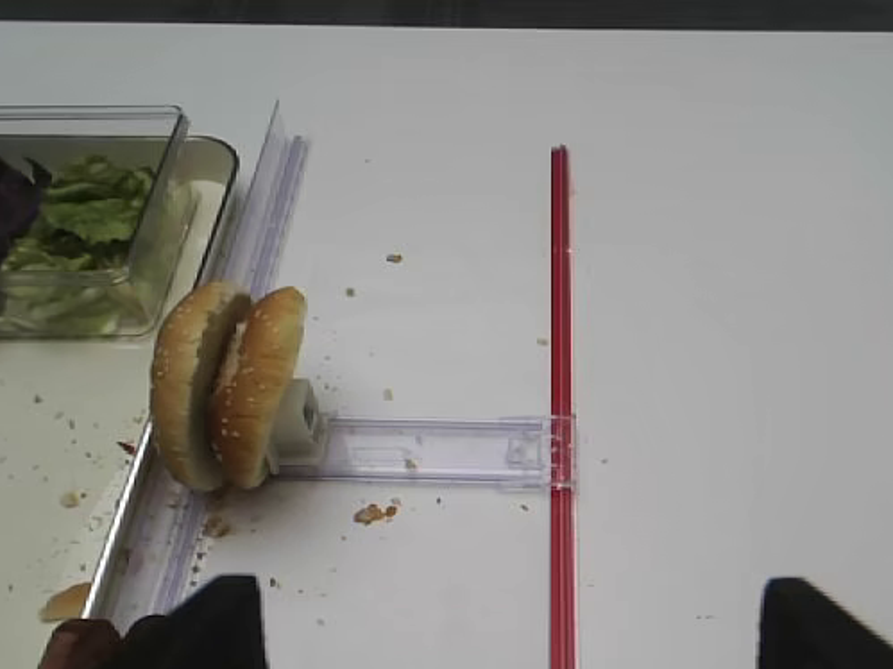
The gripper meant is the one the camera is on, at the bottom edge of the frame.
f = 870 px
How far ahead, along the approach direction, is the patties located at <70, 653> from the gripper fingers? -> Around 14.6 centimeters.
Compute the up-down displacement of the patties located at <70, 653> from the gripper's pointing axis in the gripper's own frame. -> Down: 11.3 centimeters.
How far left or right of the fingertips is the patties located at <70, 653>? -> Left: 14.7 centimeters.
